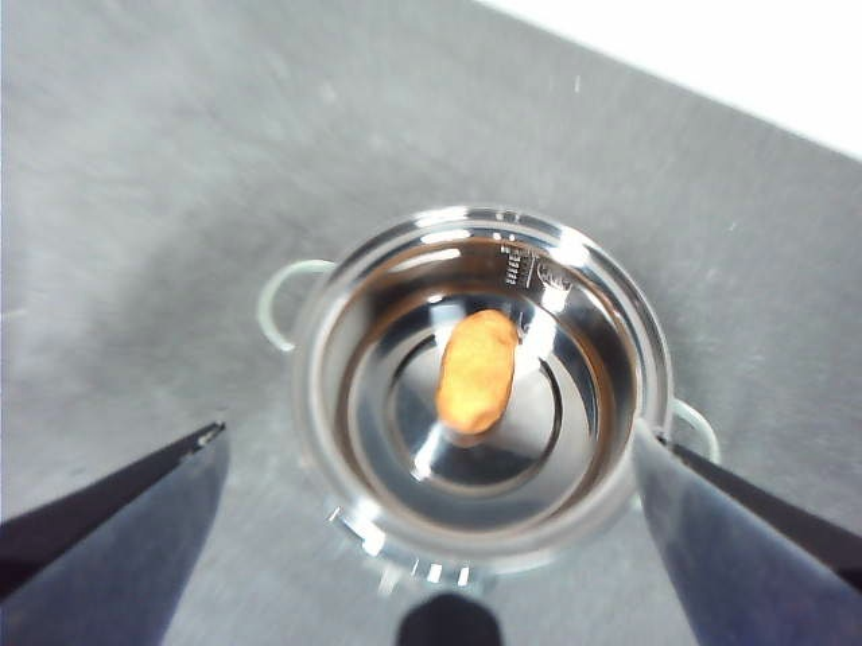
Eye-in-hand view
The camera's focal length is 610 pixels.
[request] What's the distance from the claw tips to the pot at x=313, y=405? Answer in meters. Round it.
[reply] 0.26 m in a straight line.
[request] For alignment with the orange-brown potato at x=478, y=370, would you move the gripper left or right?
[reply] From what I can see, right.
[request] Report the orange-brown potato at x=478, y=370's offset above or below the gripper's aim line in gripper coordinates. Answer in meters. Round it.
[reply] It's 0.11 m down in the gripper's frame.
